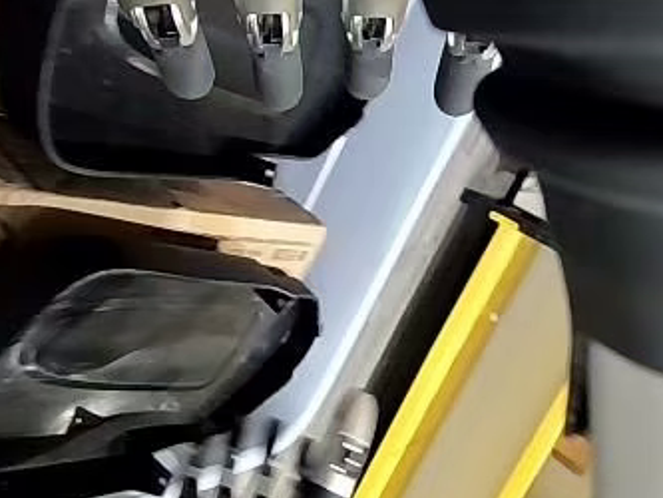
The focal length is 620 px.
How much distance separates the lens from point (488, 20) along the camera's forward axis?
59 mm

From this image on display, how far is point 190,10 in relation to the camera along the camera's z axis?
14.5cm

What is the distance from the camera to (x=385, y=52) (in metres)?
0.167

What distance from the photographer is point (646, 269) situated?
61 millimetres

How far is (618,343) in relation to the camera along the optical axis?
0.069 meters

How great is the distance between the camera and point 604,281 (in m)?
0.066

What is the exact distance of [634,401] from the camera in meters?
0.071

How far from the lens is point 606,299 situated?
0.067m
